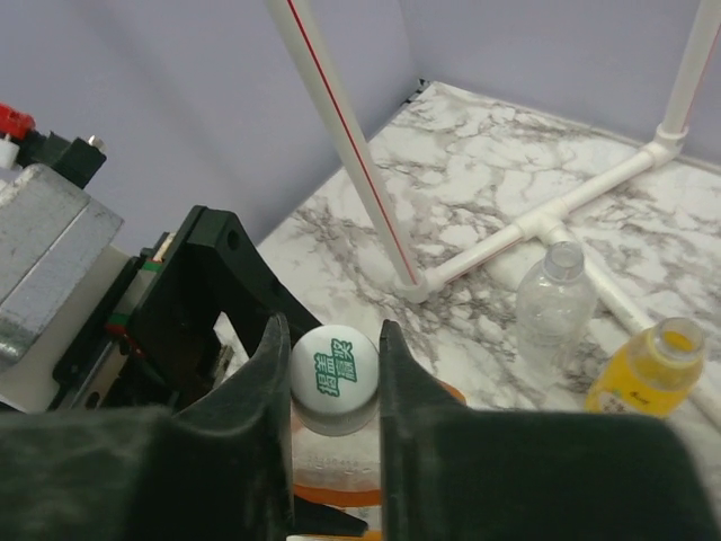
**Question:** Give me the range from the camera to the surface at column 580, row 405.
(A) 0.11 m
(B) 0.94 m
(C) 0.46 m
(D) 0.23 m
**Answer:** C

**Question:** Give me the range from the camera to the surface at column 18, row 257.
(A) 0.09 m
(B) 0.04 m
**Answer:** A

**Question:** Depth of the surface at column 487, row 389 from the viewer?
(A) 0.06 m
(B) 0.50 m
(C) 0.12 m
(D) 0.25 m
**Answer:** B

